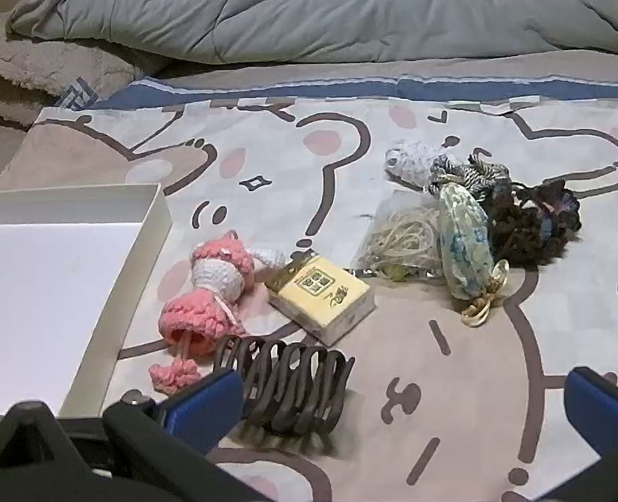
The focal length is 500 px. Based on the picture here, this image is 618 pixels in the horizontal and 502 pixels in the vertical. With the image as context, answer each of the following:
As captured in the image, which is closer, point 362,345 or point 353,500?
point 353,500

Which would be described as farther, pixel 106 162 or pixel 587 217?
pixel 106 162

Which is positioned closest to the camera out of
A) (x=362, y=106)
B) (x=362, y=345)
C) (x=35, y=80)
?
(x=362, y=345)

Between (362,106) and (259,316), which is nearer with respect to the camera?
(259,316)

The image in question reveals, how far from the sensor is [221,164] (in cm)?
56.6

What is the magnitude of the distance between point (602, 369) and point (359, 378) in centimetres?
17.8

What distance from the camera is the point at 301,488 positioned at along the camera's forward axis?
0.296 metres

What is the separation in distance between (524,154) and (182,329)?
15.46 inches

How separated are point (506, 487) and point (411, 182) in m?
0.316

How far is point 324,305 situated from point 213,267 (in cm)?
9.4

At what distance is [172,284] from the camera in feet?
1.486

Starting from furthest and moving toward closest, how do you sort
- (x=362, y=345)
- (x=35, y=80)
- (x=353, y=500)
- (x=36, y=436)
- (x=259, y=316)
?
(x=35, y=80)
(x=259, y=316)
(x=362, y=345)
(x=353, y=500)
(x=36, y=436)

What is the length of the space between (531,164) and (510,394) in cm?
28.1

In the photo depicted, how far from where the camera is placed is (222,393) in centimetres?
12.1

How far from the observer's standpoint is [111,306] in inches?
15.54

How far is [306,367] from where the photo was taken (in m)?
0.322

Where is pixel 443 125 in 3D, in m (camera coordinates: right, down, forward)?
(0.155, -0.148, 0.556)

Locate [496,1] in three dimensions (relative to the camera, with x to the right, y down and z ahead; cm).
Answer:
(28.3, -40.3, 68.6)

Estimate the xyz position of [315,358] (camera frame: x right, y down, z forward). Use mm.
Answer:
(3, 77, 354)

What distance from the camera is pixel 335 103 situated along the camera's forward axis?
0.601 m

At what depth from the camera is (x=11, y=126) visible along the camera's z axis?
0.792 m

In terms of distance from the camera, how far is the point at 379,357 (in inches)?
14.13

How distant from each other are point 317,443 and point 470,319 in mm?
150
